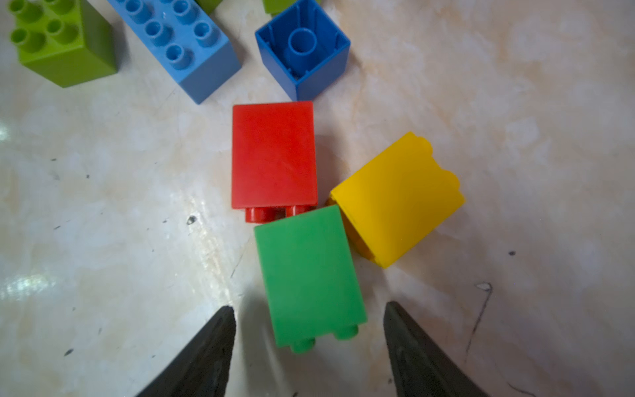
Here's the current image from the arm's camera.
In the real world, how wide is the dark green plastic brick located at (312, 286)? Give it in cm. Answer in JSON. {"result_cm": 3.1}
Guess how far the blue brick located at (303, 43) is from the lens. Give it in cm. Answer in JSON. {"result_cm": 10.8}
